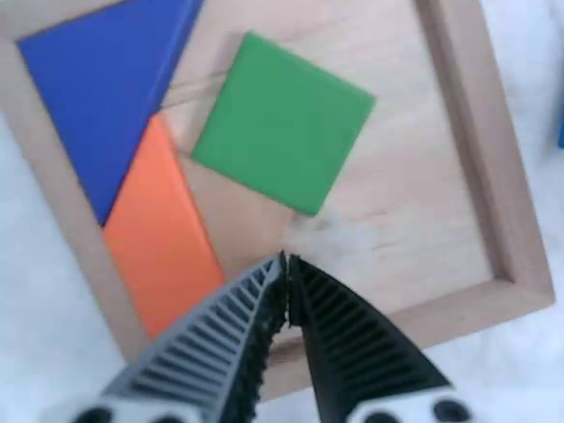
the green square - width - 0.038 metres
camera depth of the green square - 0.117 metres
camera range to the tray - 0.116 metres
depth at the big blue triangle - 0.114 metres
